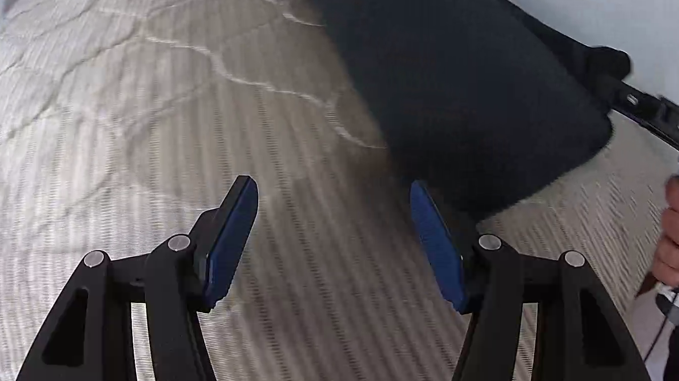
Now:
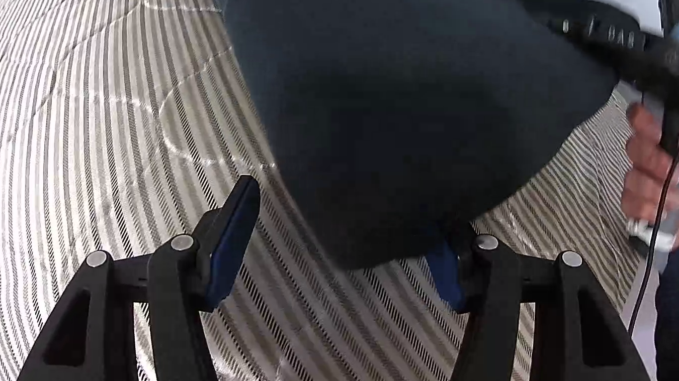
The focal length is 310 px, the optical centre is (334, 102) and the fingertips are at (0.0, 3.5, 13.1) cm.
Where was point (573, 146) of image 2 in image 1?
[600, 192]
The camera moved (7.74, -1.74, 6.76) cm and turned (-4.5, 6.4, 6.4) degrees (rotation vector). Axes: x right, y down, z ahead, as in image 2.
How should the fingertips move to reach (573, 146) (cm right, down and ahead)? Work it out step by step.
In image 1: (600, 192)
Lens distortion: too large to triangulate
Estimated depth: about 20.4 cm
Right of the camera: about 20.3 cm
Down from the camera: about 3.8 cm
From the fingertips = (right, down, depth) - fingertips = (20.3, 3.8, 20.4) - (0.0, 3.5, 13.1) = (20.3, 0.3, 7.3) cm
Is that point where the fingertips would close? no
